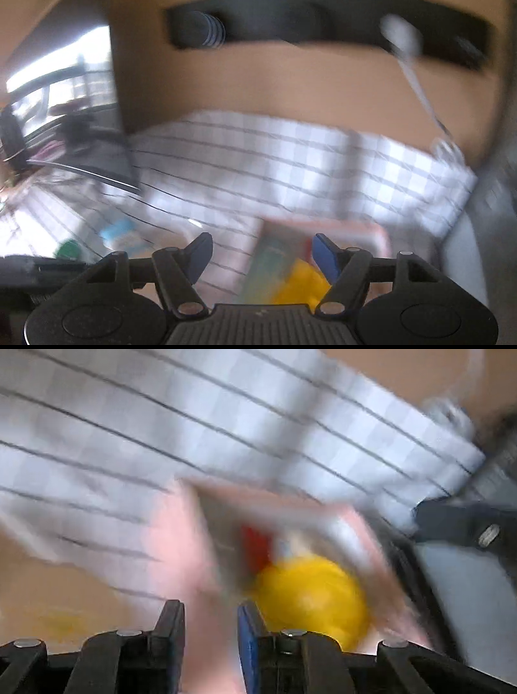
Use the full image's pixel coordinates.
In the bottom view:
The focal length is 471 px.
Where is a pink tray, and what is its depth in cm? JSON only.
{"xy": [357, 537], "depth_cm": 43.7}
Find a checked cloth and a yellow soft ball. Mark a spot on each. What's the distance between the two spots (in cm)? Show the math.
Checked cloth: at (96, 363), depth ~ 35.6 cm
Yellow soft ball: at (311, 602), depth ~ 30.4 cm
Difference across the image ~ 23.7 cm
Depth difference = 35.6 - 30.4 = 5.2 cm
Total distance = sqrt(difference across the image**2 + depth difference**2) = sqrt(23.7**2 + 5.2**2) = 24.3 cm
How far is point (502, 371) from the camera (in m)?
0.437
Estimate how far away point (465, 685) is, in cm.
7.4
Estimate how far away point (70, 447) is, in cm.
35.6
